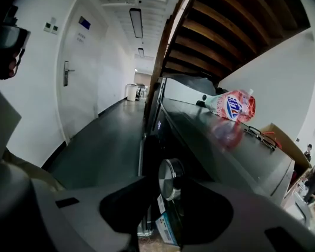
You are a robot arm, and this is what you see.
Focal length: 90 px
[request] Could you tell me how far apart the point at (98, 152) and the point at (105, 135) really are?
[reply] 18.4 inches
[request] Is the distance from the camera to the point at (89, 169) greater than the distance to the point at (105, 135)?
[reply] No
[request] Please estimate how far the point at (173, 198) lies from the point at (197, 89).
[reply] 30.7 inches
[request] So how far away from us is the point at (124, 61) in this picture?
[reply] 120.2 inches
[request] Depth of the point at (197, 89) from the viewer?
[reply] 26.8 inches
